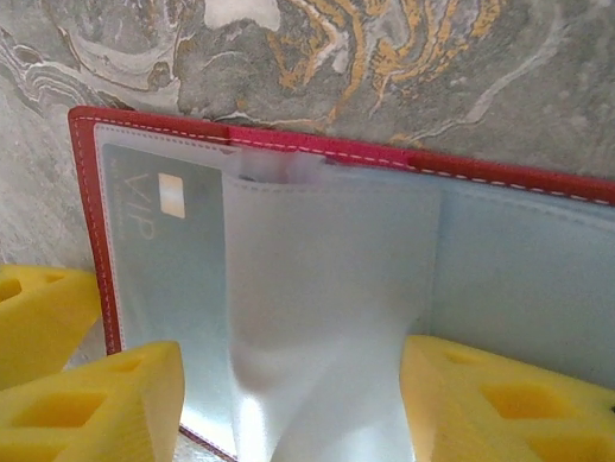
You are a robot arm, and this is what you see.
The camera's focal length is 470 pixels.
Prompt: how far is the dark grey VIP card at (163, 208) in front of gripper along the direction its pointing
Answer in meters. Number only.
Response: 0.046

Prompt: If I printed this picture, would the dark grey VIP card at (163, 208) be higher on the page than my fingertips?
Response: yes

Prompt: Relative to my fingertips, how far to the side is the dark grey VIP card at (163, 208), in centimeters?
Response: 3.6 to the left

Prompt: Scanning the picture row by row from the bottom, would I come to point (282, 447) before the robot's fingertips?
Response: yes

